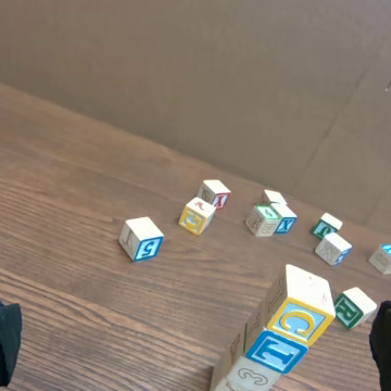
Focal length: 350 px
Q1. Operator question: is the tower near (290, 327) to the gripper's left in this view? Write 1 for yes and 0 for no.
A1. 0

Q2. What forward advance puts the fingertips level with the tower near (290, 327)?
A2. 82mm

